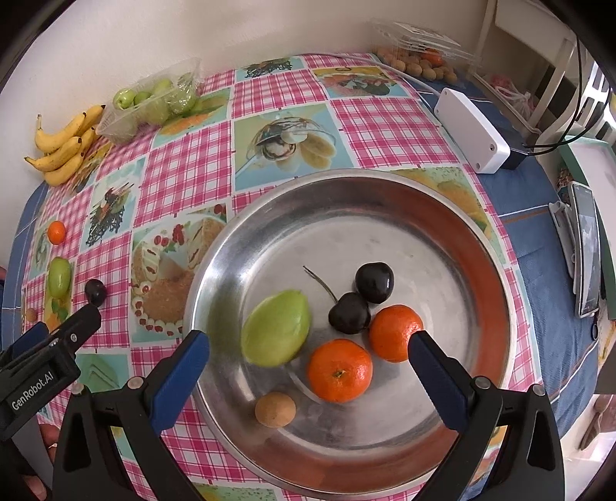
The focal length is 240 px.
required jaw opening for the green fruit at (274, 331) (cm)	3.9
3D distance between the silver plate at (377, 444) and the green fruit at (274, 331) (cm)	11.5
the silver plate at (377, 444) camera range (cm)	13.0
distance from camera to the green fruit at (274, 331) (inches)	5.4
